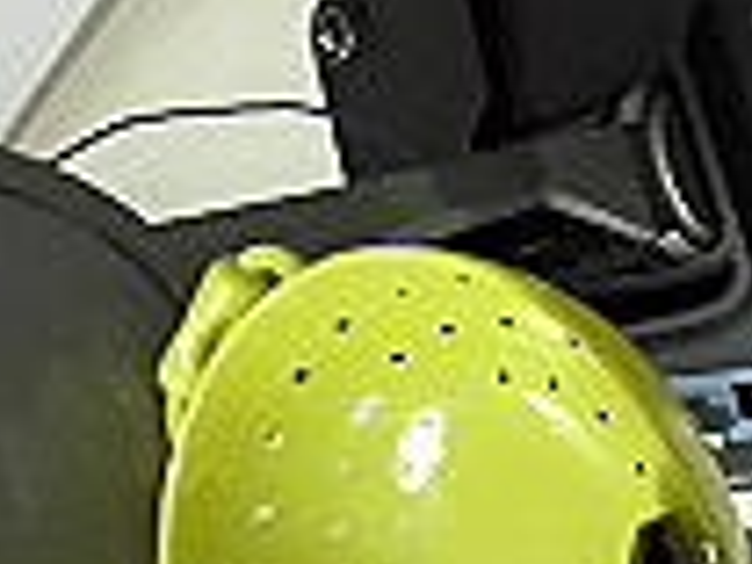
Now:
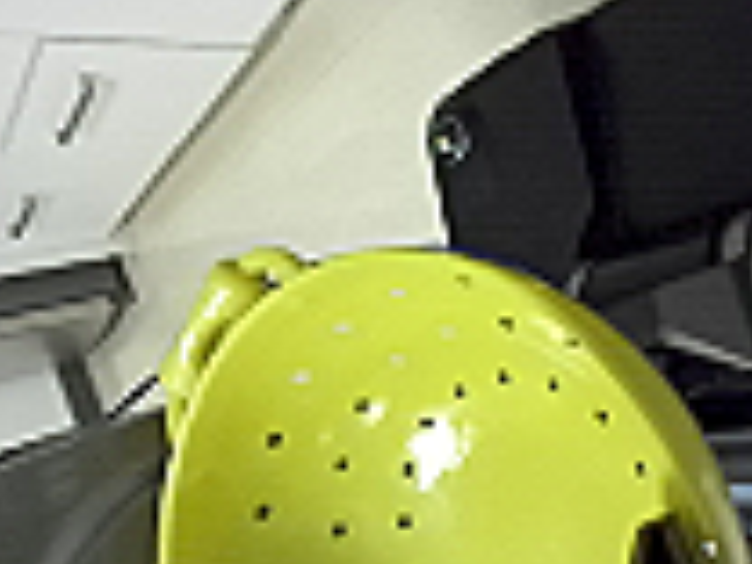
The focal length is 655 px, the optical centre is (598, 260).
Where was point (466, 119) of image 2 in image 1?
[350, 12]
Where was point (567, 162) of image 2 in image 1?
[460, 53]
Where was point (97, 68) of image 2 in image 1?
out of view
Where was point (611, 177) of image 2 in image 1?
[508, 70]
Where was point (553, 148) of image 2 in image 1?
[444, 38]
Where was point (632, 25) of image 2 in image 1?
out of view
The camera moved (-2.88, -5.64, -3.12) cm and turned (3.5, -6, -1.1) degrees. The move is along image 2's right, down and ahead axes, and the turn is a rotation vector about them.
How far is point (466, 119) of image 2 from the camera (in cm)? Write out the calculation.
Match in image 1: (350, 12)
Lens distortion: small
With the camera's turn undone = (350, 12) rotated by (-3.5, 6, 1.1) degrees = (434, 60)
Disparity in y = 60 - 119 = -59 px
Pixels from centre = 60 - 260 = -200 px
Depth = (focal length * move down - pixels from centre * move ahead) / disparity = (655 * (-5.64) - (-200) * (-3.12)) / (-59) = (-3694.2 - 624) / (-59) = -4318.2 / (-59) = 73.2 cm
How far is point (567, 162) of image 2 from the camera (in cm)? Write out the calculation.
Match in image 1: (460, 53)
Lens distortion: small
With the camera's turn undone = (460, 53) rotated by (-3.5, 6, 1.1) degrees = (536, 97)
Disparity in y = 97 - 162 = -65 px
Pixels from centre = 97 - 260 = -163 px
Depth = (focal length * move down - pixels from centre * move ahead) / disparity = (655 * (-5.64) - (-163) * (-3.12)) / (-65) = (-3694.2 - 508.56) / (-65) = -4202.76 / (-65) = 64.7 cm
